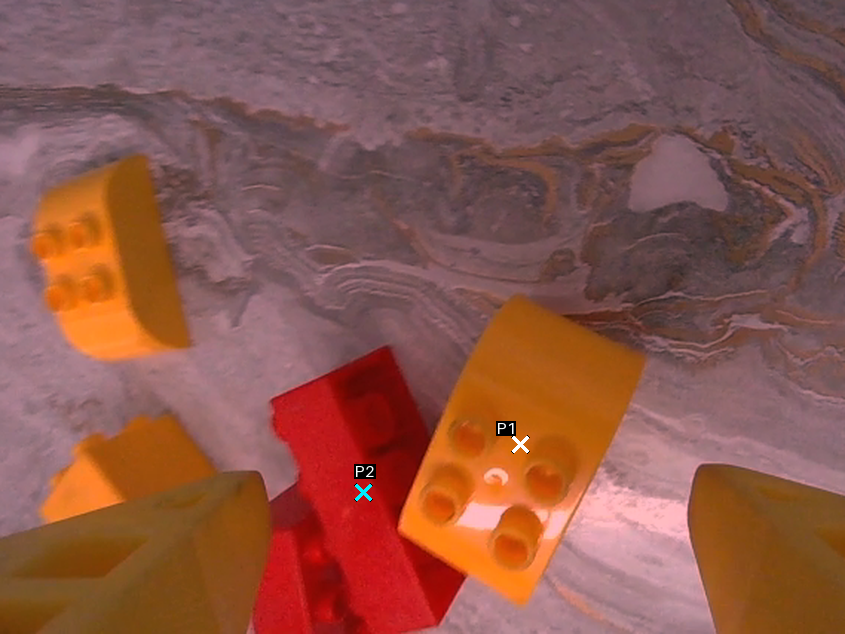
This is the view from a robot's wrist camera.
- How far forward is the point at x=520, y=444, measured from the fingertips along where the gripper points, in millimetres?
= 19
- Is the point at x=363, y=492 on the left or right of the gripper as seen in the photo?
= left
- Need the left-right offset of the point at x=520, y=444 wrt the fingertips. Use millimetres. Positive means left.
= -8
